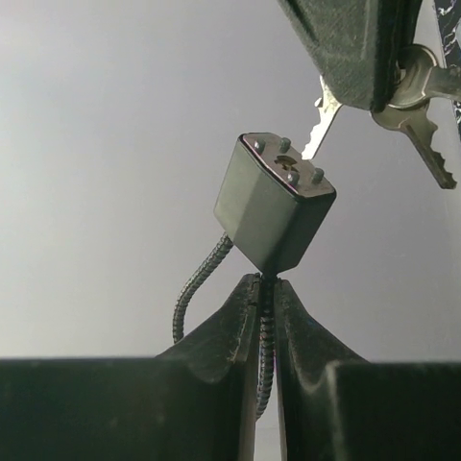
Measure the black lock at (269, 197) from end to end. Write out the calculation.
Physical span: about 3.5 cm
Endpoints: (240, 250), (296, 151)
Span in the image = sqrt((296 - 240)^2 + (250 - 151)^2) = 114 px
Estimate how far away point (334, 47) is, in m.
0.099
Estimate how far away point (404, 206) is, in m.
0.708
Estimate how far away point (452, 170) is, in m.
0.720
